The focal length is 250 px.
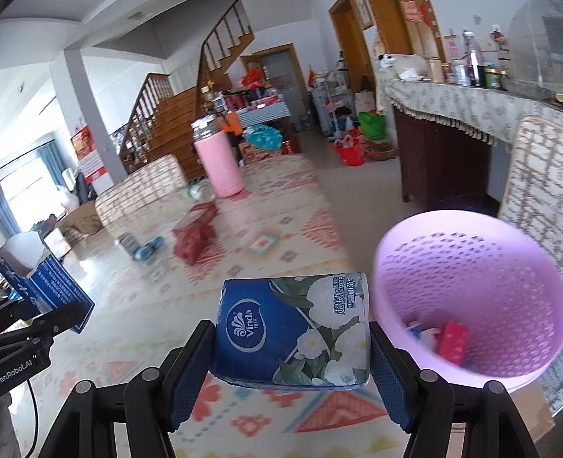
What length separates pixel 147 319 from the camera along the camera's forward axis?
28.4 cm

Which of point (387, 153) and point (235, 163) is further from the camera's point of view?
point (387, 153)

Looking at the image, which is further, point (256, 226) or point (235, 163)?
point (235, 163)

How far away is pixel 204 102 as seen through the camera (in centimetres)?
274.5

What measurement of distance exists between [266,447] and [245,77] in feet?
11.469

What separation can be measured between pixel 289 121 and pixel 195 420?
3.182m

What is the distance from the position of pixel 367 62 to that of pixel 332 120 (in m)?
1.137

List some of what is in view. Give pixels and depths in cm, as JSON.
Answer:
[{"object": "blue Vinda tissue pack", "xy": [293, 331], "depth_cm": 9.8}, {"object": "pink thermos", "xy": [219, 164], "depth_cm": 51.4}, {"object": "pink perforated basket", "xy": [472, 286], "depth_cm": 26.1}]

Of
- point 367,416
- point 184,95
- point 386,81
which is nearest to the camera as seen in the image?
point 367,416

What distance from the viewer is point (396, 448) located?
0.101 m

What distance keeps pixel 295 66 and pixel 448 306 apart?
201.14 inches

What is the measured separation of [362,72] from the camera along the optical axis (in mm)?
3142

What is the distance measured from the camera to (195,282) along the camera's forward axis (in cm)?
32.1

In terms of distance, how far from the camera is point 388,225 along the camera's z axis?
60.83 inches

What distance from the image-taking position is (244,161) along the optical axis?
2.736 m

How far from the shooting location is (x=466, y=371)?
0.337 feet

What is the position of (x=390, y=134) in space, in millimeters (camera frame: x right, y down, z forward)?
(1275, -1154, 2647)

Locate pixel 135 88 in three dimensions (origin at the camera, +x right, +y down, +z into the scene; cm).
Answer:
(-335.6, -335.2, 441.3)
